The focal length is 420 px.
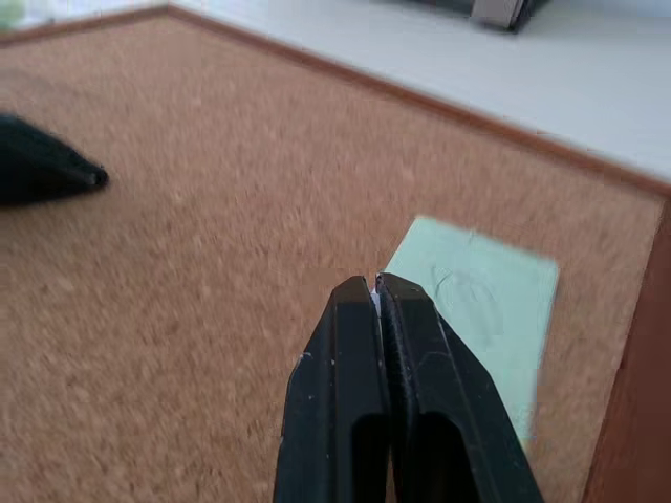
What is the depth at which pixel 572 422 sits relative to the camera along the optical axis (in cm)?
10.2

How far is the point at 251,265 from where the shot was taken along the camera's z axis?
0.134 m

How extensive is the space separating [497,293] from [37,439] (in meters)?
0.127

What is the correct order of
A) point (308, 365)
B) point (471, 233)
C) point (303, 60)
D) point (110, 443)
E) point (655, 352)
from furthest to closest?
point (303, 60) > point (471, 233) > point (655, 352) > point (110, 443) > point (308, 365)

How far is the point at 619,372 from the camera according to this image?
113 millimetres

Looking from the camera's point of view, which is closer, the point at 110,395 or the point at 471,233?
the point at 110,395

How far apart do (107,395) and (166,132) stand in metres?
0.130

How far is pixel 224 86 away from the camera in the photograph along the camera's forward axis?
0.232m

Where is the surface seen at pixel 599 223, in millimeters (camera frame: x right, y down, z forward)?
(108, -11, 163)

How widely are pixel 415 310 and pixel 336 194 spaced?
0.313ft

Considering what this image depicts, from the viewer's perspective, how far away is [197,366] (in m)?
0.107

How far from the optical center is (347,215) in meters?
0.156

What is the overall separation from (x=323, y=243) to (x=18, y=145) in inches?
4.33

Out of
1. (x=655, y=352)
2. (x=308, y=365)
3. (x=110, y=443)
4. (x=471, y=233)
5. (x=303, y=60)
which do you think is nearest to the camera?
(x=308, y=365)

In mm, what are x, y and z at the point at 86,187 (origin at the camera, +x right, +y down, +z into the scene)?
(-91, -24, 154)

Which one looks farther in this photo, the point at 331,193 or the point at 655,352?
the point at 331,193

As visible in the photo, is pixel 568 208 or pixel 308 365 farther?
pixel 568 208

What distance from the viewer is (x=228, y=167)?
0.173m

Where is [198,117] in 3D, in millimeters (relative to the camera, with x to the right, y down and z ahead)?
(-64, -66, 203)

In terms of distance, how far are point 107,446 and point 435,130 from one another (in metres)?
0.190

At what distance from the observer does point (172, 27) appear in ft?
0.983

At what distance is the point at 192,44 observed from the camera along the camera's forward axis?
277 mm

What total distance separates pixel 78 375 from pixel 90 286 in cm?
3.0
